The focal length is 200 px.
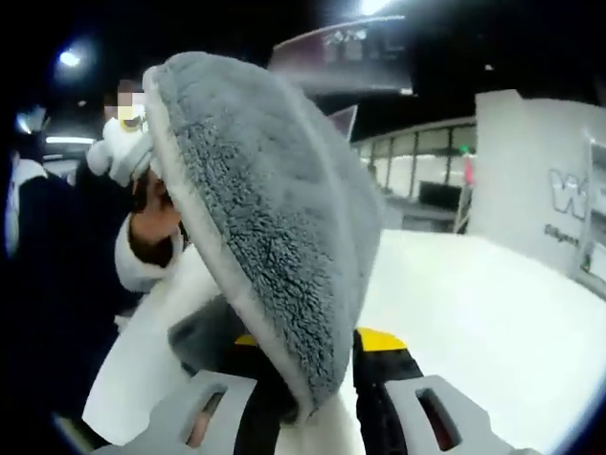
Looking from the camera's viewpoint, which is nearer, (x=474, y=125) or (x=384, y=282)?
(x=384, y=282)

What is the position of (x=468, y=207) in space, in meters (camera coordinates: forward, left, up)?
(1.954, -2.103, 0.284)

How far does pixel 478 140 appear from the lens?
5.644 ft

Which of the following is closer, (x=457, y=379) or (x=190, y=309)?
(x=457, y=379)

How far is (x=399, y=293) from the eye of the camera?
25.4 cm

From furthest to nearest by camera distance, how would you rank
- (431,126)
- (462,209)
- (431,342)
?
(431,126)
(462,209)
(431,342)

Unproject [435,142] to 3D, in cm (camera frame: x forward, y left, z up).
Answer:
(324.2, -265.3, 178.6)

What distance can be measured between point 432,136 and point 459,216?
7.372 feet

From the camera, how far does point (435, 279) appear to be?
302 mm

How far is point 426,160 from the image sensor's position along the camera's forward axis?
351.6 cm

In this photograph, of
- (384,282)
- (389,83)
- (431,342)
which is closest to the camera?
(431,342)

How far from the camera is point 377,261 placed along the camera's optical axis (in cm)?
36.7

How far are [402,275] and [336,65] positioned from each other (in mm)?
666

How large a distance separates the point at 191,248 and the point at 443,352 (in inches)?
16.12

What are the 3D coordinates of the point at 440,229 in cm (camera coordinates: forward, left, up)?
(216.4, -175.1, -0.9)

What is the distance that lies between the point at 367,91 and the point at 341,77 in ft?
0.367

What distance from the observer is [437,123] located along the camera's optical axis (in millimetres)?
3080

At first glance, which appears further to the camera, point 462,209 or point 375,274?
point 462,209

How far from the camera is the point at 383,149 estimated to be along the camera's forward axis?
479.5cm

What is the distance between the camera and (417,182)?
3.773 meters

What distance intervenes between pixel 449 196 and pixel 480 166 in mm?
935

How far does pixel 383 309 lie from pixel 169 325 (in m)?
0.235

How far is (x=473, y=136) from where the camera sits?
2324mm
